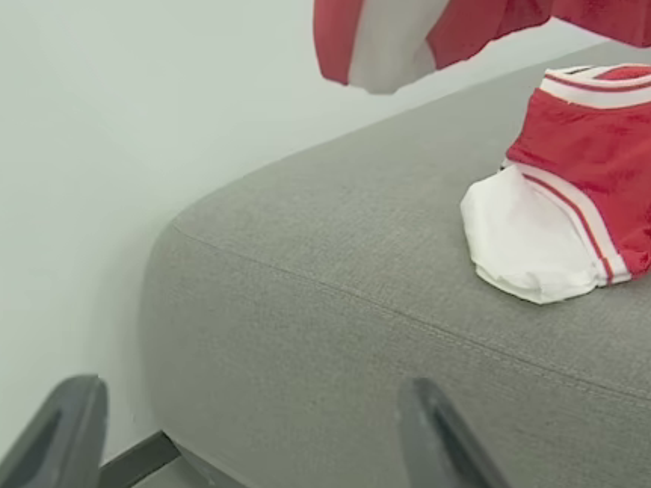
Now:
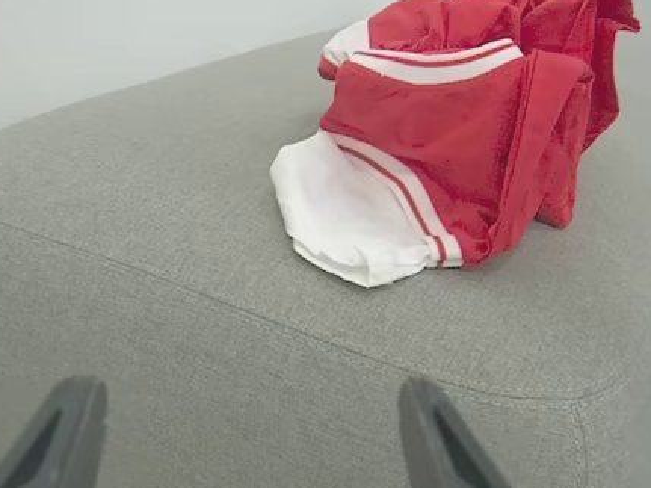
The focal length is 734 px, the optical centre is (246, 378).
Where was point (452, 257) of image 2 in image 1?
[618, 274]
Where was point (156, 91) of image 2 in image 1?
[366, 140]
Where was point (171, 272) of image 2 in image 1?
[372, 294]
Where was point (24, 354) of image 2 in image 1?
[252, 360]
